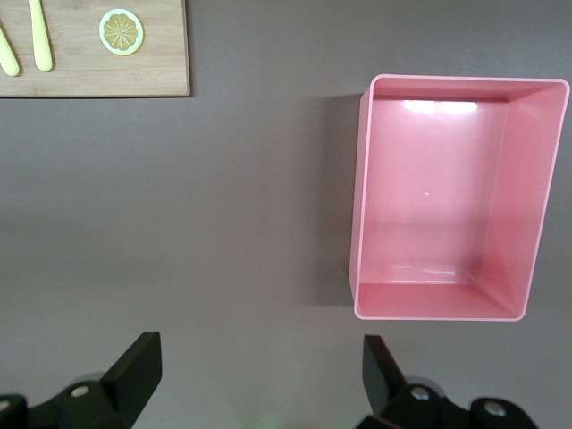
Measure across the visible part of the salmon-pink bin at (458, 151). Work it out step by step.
True size ≈ 32.0 cm
Edges: (450, 319), (465, 76)
Apparent size = √((465 - 450)² + (319 - 76)²) = 243 px
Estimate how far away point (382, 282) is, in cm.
57.4
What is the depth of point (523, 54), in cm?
49.4
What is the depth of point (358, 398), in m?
0.625
